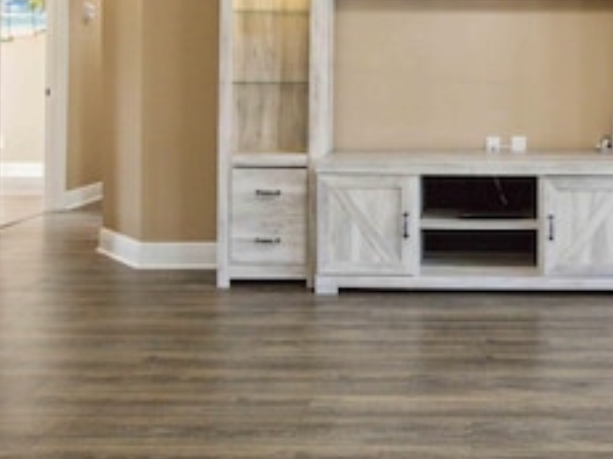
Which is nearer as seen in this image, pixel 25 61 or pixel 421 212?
pixel 421 212

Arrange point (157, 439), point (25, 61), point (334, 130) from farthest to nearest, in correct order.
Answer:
point (25, 61) → point (334, 130) → point (157, 439)

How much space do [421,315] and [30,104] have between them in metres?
6.94

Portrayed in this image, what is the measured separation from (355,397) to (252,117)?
2265 millimetres

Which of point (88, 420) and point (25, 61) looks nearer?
point (88, 420)

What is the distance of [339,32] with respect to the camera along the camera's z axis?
482 centimetres

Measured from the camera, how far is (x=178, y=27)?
5052 mm

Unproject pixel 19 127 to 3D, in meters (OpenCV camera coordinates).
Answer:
(-3.14, -1.21, 9.72)

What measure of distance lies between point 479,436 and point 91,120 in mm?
6041

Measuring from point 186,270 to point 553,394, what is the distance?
2.78 metres

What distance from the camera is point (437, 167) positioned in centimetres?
426

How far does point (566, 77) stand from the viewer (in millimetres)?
4566

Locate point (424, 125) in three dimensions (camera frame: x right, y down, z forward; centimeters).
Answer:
(72, -64, 482)

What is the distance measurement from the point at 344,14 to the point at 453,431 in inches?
113

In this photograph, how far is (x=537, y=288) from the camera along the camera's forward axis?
4.27 m

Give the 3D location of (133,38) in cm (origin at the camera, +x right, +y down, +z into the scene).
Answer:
(-106, -122, 518)

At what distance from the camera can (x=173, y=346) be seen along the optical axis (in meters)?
3.78

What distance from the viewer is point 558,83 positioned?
458 centimetres

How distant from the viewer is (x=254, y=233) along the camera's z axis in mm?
4696

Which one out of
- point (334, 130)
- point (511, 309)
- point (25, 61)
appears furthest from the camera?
point (25, 61)

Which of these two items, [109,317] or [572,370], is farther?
[109,317]

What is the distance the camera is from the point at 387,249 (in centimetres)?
438

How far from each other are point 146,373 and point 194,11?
2.45 metres
